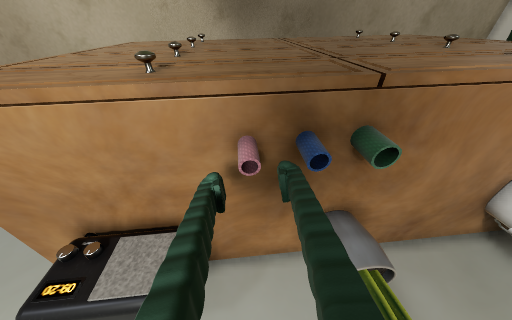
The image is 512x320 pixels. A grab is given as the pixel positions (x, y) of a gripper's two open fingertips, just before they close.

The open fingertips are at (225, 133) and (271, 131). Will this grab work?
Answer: No

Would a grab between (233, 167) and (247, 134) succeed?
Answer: Yes

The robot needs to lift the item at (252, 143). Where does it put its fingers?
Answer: [[230, 156], [265, 152]]

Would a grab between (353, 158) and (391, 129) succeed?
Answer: Yes

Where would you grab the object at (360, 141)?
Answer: [[356, 160], [392, 131]]

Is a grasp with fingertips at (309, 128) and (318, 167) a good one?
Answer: Yes

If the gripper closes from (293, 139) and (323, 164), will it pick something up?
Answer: Yes

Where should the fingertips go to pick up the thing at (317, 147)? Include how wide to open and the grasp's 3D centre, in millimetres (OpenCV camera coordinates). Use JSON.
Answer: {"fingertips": [[295, 159], [328, 140]], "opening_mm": 57, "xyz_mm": [87, -15, 287]}

